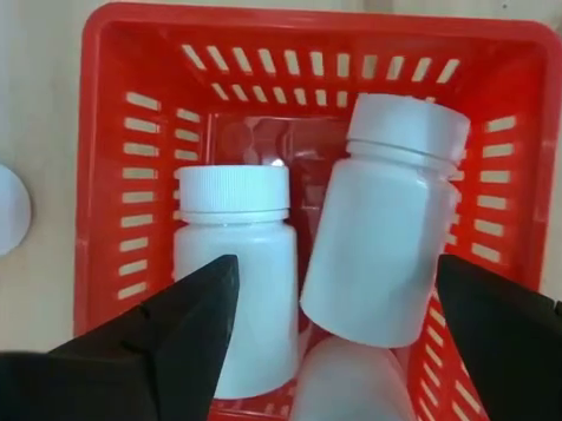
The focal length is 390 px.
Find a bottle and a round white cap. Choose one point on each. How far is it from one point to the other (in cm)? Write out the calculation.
Bottle: at (390, 201), depth ~ 10.3 cm
Round white cap: at (400, 122), depth ~ 10.2 cm
Gap across the image ~ 2.1 cm
Depth gap = 10.3 - 10.2 = 0.1 cm
Straight-line distance = sqrt(gap across the image**2 + depth gap**2) = sqrt(2.1**2 + 0.1**2) = 2.1 cm
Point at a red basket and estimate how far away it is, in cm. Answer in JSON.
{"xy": [222, 86], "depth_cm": 12.7}
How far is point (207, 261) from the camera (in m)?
0.110
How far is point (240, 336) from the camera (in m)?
0.111
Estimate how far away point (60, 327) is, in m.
0.162
